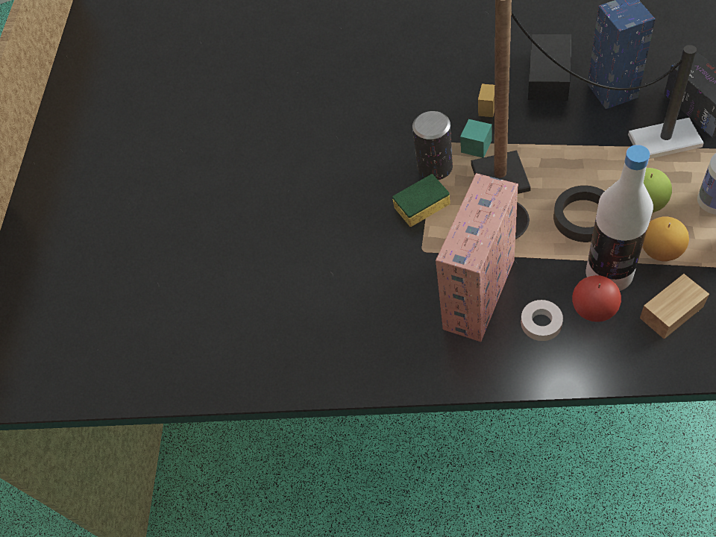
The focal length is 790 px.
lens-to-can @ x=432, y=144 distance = 137 cm.
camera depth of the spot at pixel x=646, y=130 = 143 cm.
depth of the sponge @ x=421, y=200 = 140 cm.
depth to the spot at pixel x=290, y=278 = 139 cm.
